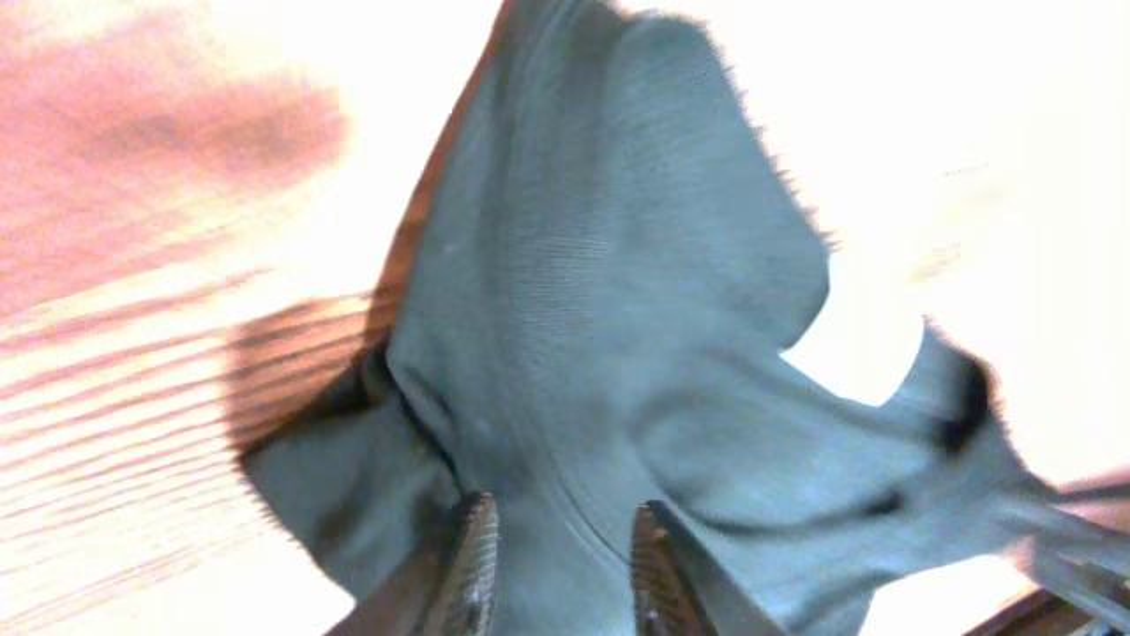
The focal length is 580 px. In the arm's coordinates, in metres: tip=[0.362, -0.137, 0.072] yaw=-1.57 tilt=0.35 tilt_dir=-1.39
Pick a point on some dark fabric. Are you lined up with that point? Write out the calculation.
Dark fabric: pixel (590, 394)
Spot straight below the gripper: (474, 345)
Gap right in the picture ~ 0.032 m
Gap up in the picture ~ -0.018 m
Picture right, in the arm's axes = (cos(yaw), sin(yaw)) = (cos(-1.57), sin(-1.57)) = (0.001, -1.000)
Picture up, in the arm's axes = (-sin(yaw), cos(yaw)) = (1.000, 0.001)
Move = gap right * picture right + gap up * picture up = 0.032 * (0.001, -1.000) + (-0.018) * (1.000, 0.001) = (-0.018, -0.032) m
Target = tip + move = (0.362, -0.137) + (-0.018, -0.032) = (0.344, -0.169) m
Distance to move = sqrt((-0.018)**2 + (-0.032)**2) = 0.037 m
Lined up (within 0.02 m)? 0.037 >= 0.02, so no
